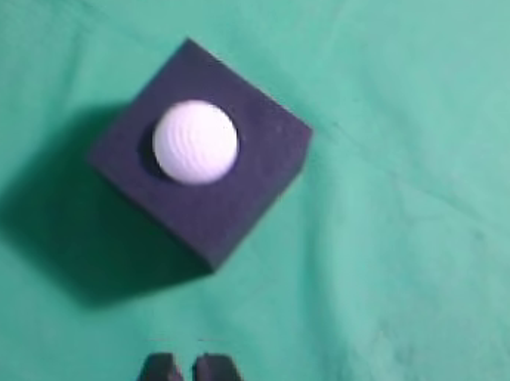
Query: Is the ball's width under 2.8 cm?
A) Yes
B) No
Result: B
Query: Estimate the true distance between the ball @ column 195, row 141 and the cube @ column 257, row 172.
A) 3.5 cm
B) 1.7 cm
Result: A
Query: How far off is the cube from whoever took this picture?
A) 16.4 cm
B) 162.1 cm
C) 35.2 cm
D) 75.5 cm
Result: C
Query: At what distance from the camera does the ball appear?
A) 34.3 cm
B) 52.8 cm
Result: A
